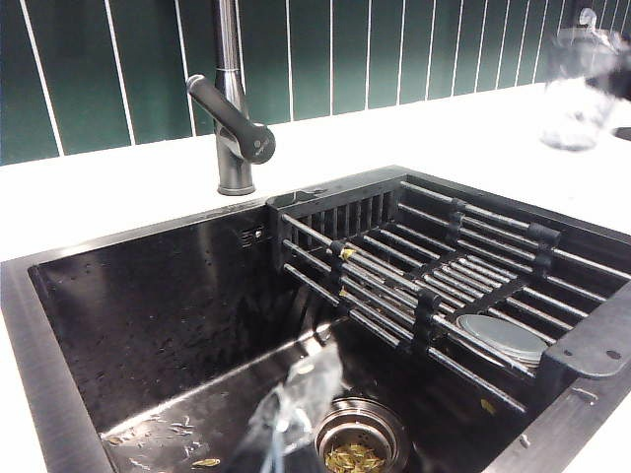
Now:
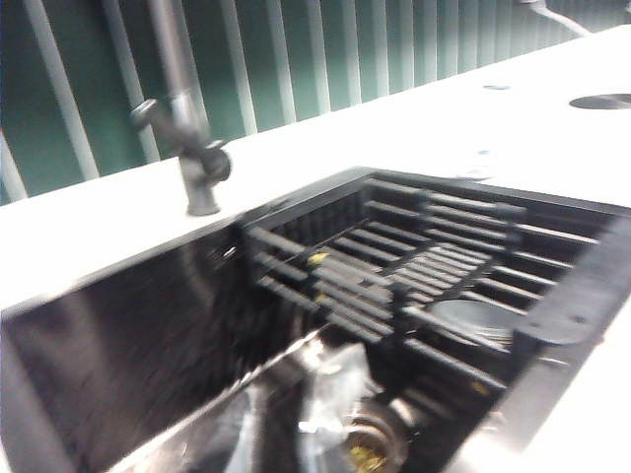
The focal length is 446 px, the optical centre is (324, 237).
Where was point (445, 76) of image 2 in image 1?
[484, 89]
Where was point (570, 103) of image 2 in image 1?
[613, 133]
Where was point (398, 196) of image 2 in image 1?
[430, 203]
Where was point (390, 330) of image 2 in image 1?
[409, 336]
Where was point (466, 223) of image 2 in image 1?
[497, 239]
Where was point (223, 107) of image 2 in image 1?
[265, 92]
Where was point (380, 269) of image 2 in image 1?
[402, 273]
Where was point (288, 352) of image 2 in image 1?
[299, 340]
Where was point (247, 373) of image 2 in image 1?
[257, 355]
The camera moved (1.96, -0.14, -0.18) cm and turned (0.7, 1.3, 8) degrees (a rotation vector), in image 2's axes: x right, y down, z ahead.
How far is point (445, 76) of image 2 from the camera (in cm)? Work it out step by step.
Match in image 1: (484, 89)
Lens distortion: small
Without the rotation = (484, 89) rotated by (-0.7, -1.3, -8) degrees = (451, 76)
Shift in x = 451 - 445 = 6 px, too small to triangulate
Depth ≈ 96.5 cm
